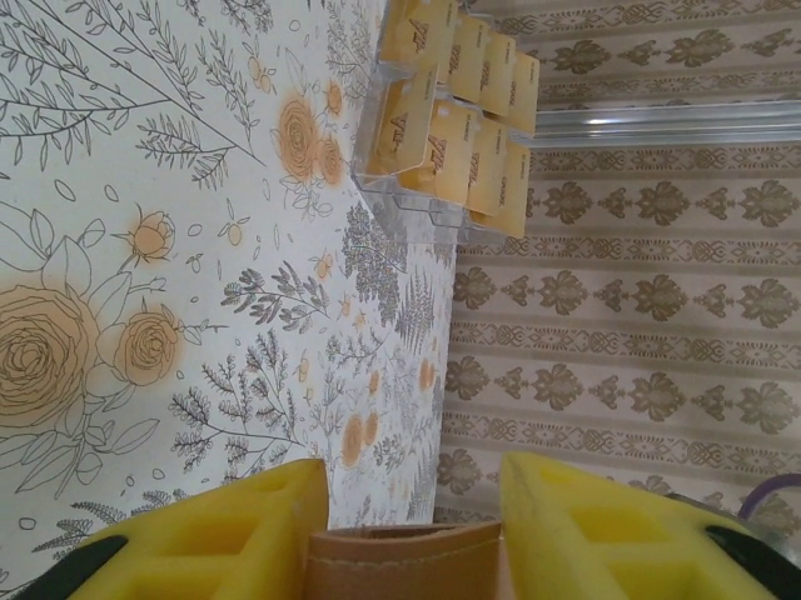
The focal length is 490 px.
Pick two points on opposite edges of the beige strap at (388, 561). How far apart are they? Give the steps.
Actual size ≈ 3.3 cm
Endpoints: (308, 561), (498, 561)
Size in the image = 498 − 308 = 190 px
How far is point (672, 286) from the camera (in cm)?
68.7
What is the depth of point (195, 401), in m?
0.20
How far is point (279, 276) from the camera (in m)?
0.26
